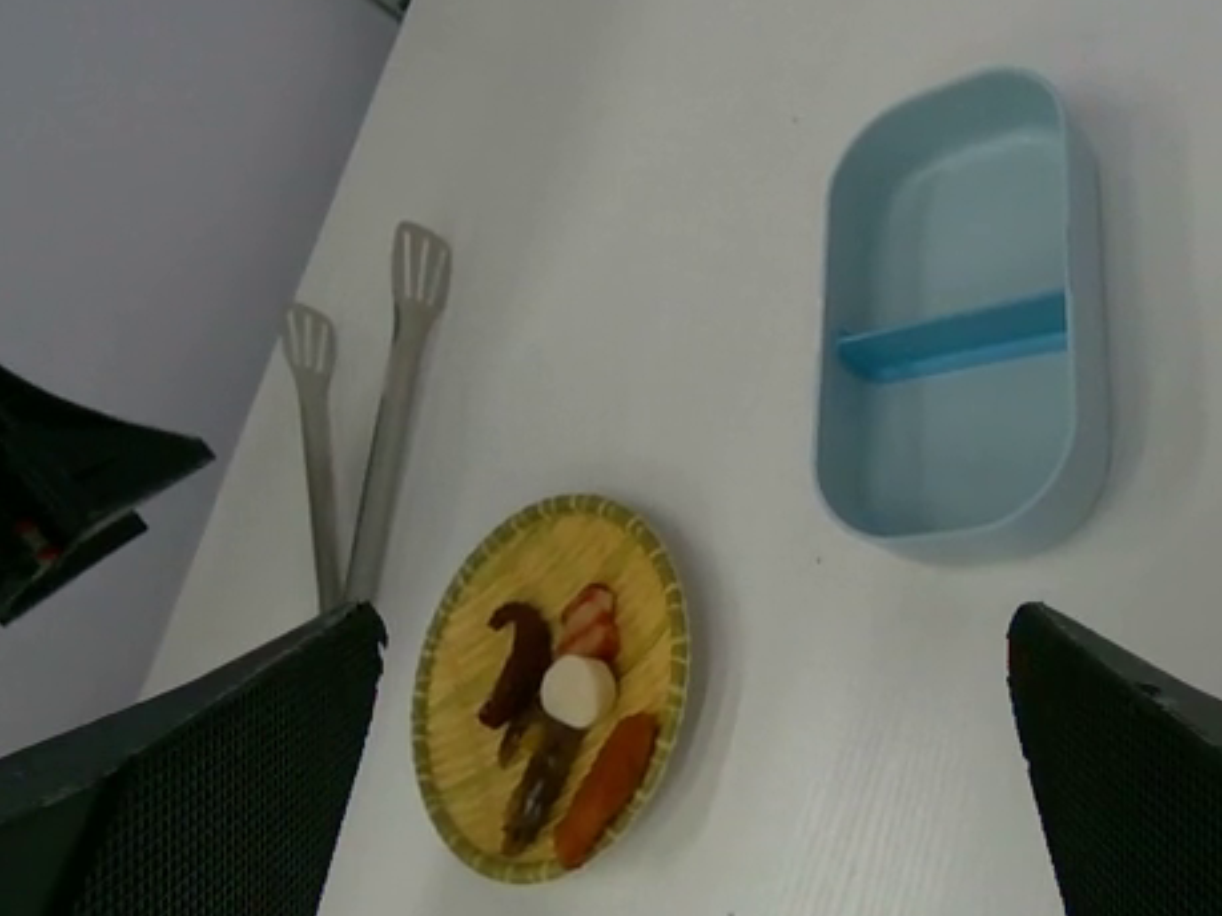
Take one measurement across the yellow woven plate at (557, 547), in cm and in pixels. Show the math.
True size ≈ 17.6 cm
Edge pixels: (527, 882), (573, 496)
Size in the image = √((573 - 527)² + (882 - 496)²) = 389 px
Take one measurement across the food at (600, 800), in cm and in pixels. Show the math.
True size ≈ 7.0 cm
Edge pixels: (563, 865), (650, 715)
Size in the image = √((650 - 563)² + (865 - 715)²) = 173 px
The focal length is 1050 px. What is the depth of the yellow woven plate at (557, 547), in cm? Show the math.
Depth = focal length · true size / size in the image = 1050 · 17.6 / 389 = 47.5 cm
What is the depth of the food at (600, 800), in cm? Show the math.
Depth = focal length · true size / size in the image = 1050 · 7.0 / 173 = 42.5 cm
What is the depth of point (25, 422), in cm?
43.1
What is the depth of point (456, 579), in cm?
54.4
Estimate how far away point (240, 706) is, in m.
0.10
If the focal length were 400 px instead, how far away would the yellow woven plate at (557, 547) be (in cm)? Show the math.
Depth = focal length · true size / size in the image = 400 · 17.6 / 389 = 18.1 cm
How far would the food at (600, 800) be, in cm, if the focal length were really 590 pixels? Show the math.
Depth = focal length · true size / size in the image = 590 · 7.0 / 173 = 23.9 cm
